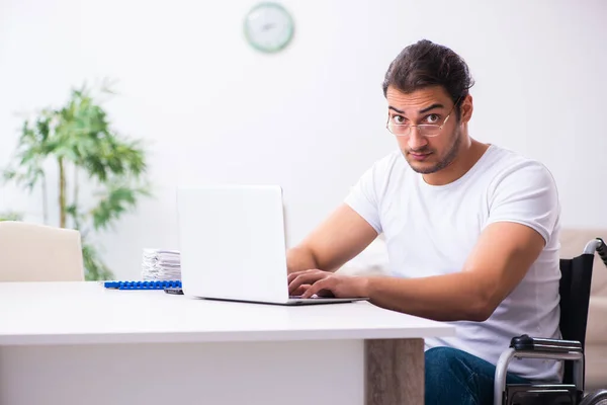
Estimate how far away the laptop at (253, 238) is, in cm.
217.9
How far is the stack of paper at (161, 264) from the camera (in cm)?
265.2
